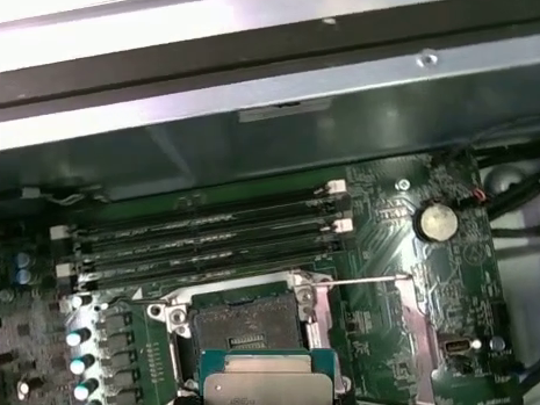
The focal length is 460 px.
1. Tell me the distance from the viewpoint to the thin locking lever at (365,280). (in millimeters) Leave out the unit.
253
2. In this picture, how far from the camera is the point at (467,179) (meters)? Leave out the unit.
0.265
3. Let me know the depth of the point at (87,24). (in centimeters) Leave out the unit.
28.4
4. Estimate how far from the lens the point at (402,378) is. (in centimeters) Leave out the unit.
24.9
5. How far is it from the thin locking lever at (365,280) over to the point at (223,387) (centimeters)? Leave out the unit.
12.8
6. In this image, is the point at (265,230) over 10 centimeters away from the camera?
yes
